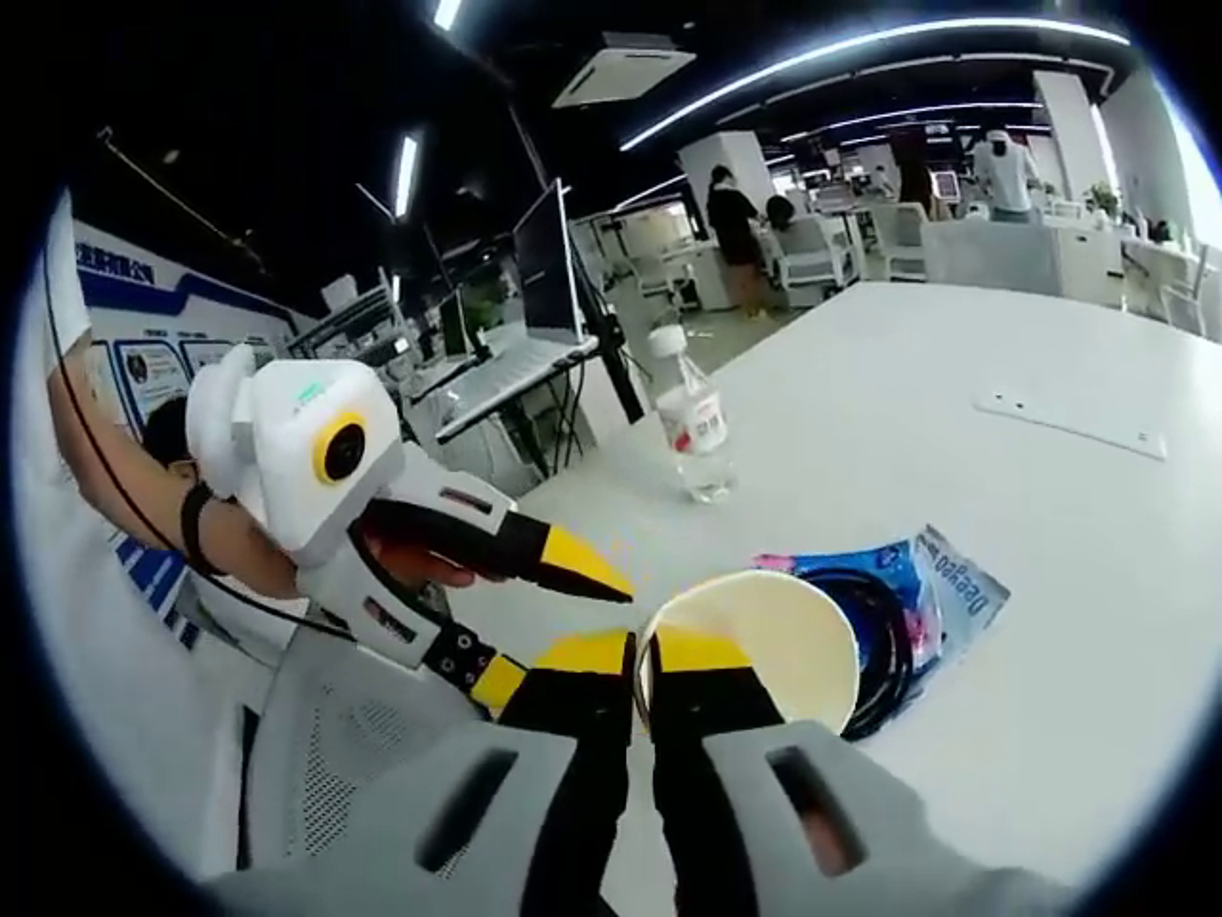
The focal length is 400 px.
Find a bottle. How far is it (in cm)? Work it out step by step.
Location: (690, 402)
Opposite edges: (663, 422), (720, 403)
Apparent size = √((720 - 663)² + (422 - 403)²) = 60 px
Actual size ≈ 5.4 cm
Depth = focal length × actual size / apparent size = 400 × 5.4 / 60 = 36.0 cm
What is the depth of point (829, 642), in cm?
10.5
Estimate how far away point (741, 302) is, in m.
3.456
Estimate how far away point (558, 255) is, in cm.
52.2
